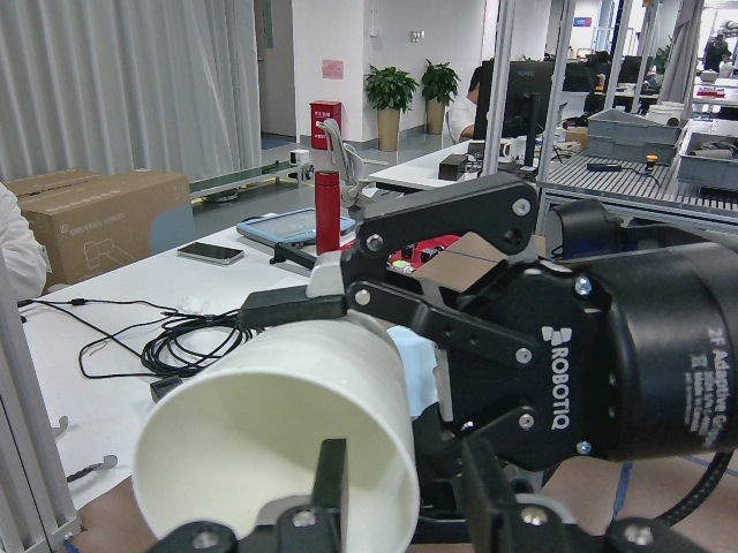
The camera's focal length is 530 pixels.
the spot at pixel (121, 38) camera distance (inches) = 138.2
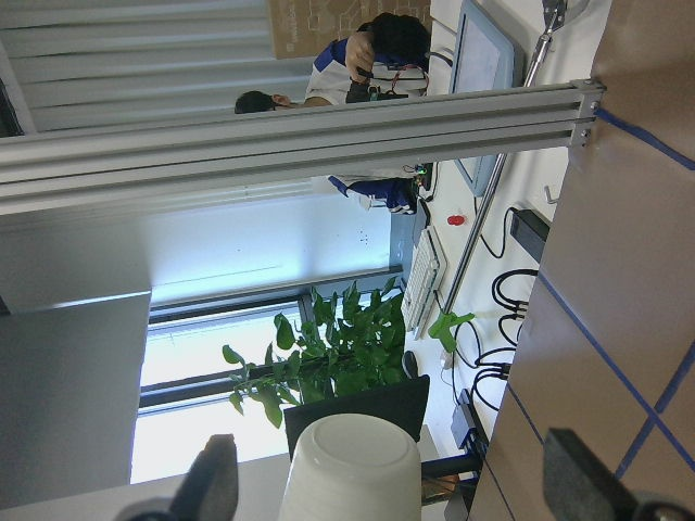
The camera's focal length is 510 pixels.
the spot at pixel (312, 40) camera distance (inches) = 108.5
